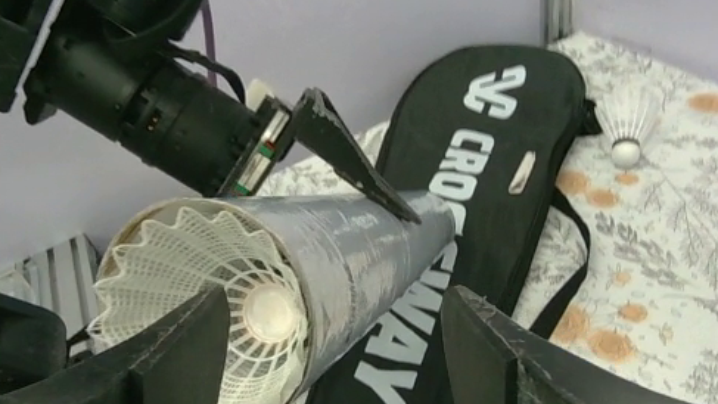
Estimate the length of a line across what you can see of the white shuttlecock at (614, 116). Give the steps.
True size: about 6.3 cm
Endpoints: (595, 108), (649, 133)
Size in pixels = sqrt((649 - 595)^2 + (133 - 108)^2) = 60 px
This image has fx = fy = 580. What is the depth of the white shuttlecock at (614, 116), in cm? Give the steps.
Distance from the camera = focal length * true size / size in pixels = 580 * 6.3 / 60 = 60.9 cm
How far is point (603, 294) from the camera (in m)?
0.483
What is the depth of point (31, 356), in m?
0.401
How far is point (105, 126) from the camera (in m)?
0.306
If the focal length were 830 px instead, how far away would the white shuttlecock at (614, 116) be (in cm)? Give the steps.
Distance from the camera = focal length * true size / size in pixels = 830 * 6.3 / 60 = 87.2 cm
